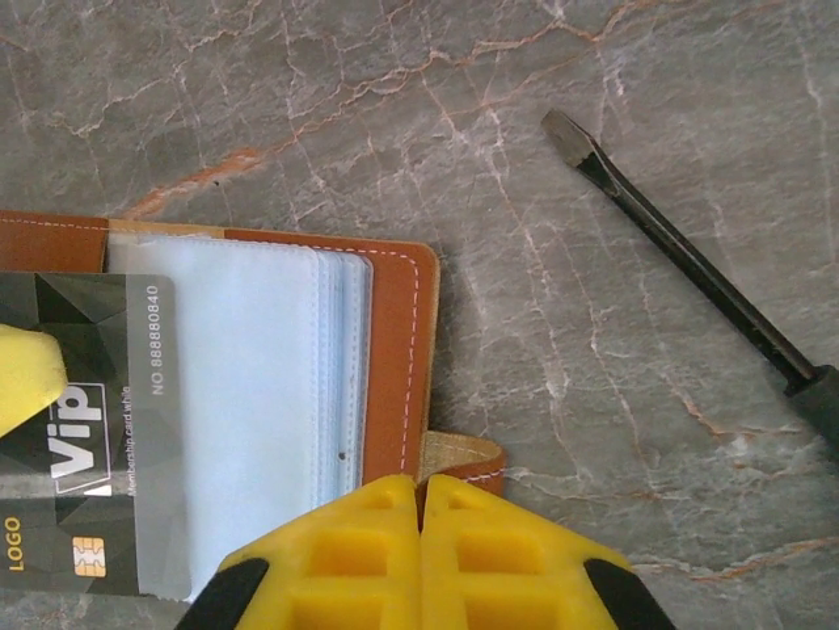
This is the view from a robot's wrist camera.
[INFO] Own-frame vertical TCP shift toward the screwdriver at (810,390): up
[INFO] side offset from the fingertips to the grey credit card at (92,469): 3.3 in to the left
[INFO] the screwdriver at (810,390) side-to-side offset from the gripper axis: 2.5 in to the right
